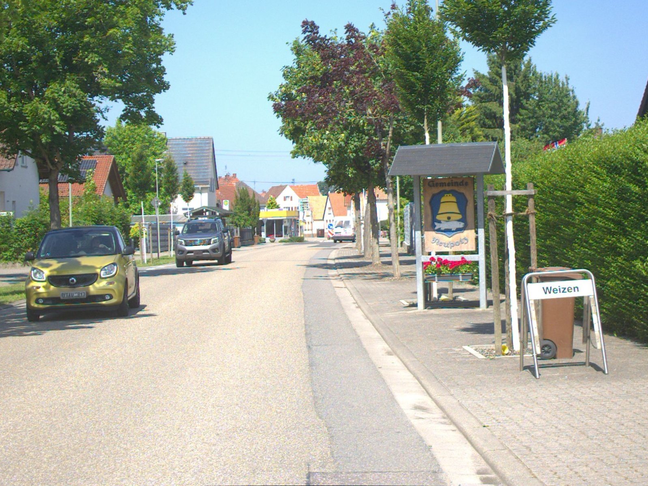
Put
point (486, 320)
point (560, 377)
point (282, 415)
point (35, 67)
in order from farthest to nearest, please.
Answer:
point (35, 67), point (486, 320), point (560, 377), point (282, 415)

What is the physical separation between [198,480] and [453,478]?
1.54 meters

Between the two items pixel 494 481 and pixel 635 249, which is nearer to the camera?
pixel 494 481

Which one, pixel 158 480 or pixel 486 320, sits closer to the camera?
pixel 158 480

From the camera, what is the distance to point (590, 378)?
42.0 feet

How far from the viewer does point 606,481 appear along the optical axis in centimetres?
802

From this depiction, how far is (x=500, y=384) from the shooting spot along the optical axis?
12.7 m

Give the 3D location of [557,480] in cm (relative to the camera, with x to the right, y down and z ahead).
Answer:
(135, 136, 804)

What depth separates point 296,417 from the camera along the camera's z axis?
10878mm

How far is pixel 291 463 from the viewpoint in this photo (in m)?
8.81

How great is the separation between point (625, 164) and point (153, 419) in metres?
7.63

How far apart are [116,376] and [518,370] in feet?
13.1

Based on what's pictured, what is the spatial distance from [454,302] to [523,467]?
16.1m

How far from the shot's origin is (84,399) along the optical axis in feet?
39.2

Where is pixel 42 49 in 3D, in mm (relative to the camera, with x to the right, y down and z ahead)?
(-7782, -5323, 38313)

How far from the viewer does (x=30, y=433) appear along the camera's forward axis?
33.1 ft

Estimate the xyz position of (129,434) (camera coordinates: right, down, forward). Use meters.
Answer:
(-1.40, 1.37, 9.99)

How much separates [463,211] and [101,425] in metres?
12.7

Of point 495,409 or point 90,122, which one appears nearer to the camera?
point 495,409

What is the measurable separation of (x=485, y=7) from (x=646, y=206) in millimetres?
2820

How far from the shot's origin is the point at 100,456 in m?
9.09

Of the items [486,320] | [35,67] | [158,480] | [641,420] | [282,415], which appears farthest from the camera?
[35,67]

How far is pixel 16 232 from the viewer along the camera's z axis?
60067mm
